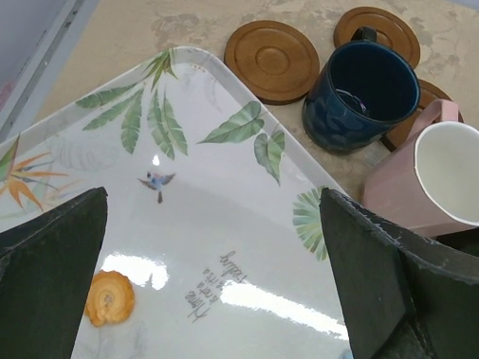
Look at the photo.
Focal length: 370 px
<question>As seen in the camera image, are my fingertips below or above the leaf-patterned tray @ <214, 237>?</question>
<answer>Above.</answer>
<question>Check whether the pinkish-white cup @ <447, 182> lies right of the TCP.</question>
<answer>Yep.</answer>
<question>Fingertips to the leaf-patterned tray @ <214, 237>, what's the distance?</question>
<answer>Roughly 19.2 cm.</answer>
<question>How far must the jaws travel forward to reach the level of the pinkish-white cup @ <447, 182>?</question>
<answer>Roughly 9.5 cm.</answer>
